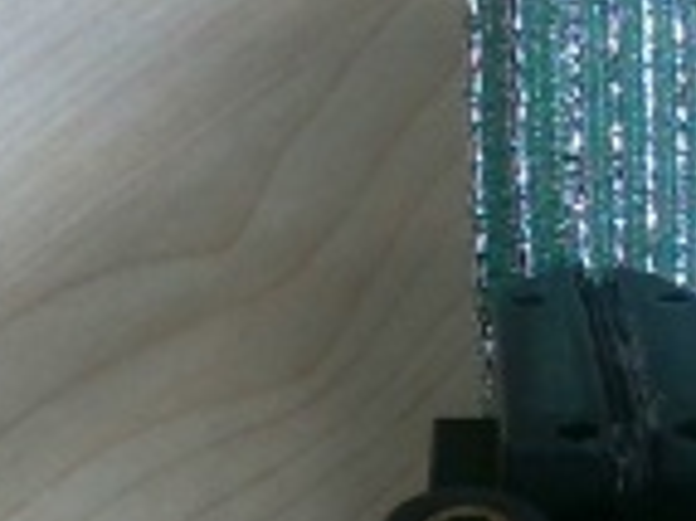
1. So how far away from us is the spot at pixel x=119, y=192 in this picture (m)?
Looks like 0.179 metres.
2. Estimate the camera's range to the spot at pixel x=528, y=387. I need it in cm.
8.8 centimetres, roughly.
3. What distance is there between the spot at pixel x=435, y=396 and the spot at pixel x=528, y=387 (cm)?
Estimated: 9.7 centimetres.
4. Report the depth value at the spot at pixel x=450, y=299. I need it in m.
Looks like 0.183 metres.
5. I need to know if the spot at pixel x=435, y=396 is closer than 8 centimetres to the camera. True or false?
False
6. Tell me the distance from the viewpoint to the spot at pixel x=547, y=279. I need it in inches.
The camera is 4.5 inches from the spot at pixel x=547, y=279.
